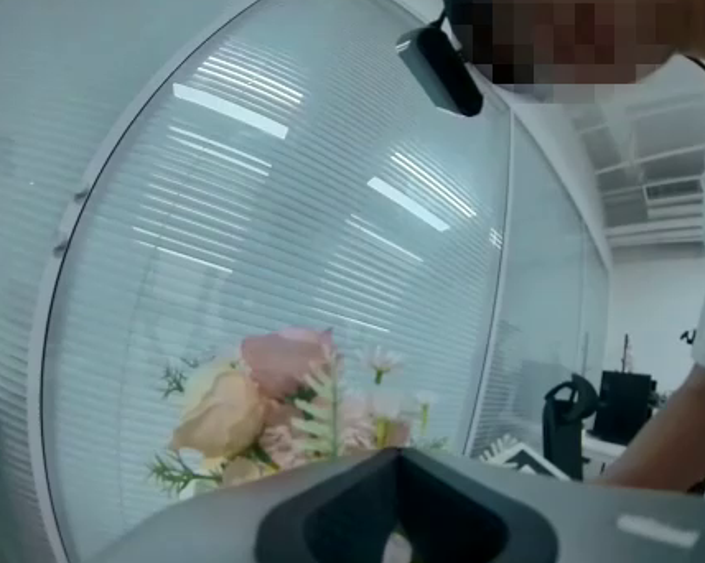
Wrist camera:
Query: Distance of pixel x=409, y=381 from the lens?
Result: 24.1 in
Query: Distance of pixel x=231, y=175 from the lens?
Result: 18.6 in
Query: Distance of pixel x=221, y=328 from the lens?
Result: 17.1 in
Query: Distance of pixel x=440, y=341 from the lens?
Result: 26.4 in
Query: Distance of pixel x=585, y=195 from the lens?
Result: 59.2 in
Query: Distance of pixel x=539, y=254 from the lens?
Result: 38.7 in
